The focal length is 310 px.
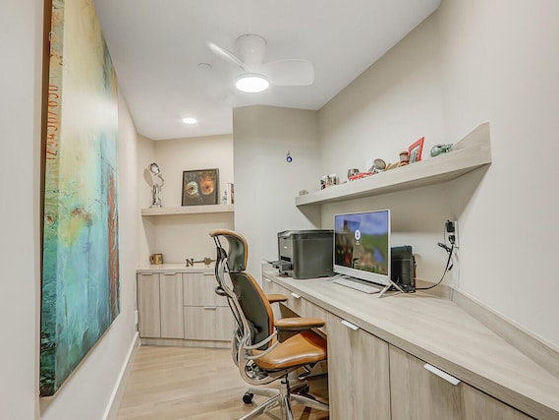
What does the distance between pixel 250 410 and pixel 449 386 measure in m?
1.76

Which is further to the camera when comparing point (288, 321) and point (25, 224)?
point (288, 321)

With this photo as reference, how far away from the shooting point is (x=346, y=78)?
9.13 feet

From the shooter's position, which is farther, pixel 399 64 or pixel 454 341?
pixel 399 64

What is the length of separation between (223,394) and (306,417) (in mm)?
740

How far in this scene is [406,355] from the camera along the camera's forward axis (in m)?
1.13

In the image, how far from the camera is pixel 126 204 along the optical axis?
296 cm

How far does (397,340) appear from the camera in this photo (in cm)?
117

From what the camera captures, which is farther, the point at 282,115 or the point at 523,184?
the point at 282,115

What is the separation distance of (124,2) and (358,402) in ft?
8.17

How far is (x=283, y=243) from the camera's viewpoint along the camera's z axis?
9.46ft

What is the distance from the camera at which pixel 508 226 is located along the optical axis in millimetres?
1136

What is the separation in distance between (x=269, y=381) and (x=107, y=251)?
4.21 ft

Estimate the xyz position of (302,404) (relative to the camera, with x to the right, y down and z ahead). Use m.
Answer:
(0.15, 1.31, 2.08)

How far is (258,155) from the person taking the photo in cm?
339

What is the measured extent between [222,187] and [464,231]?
3385 millimetres

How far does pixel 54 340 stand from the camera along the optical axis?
3.48 feet

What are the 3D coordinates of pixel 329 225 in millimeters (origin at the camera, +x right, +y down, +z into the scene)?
(546, 170, 3340)

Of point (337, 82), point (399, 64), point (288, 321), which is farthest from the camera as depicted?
point (337, 82)

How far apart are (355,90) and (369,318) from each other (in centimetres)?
216

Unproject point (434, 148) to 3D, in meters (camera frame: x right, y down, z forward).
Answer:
(0.83, -0.33, 1.63)

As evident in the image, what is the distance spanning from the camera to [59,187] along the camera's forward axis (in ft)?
3.62

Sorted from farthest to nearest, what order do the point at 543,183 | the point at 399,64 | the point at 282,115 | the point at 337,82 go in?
the point at 282,115, the point at 337,82, the point at 399,64, the point at 543,183
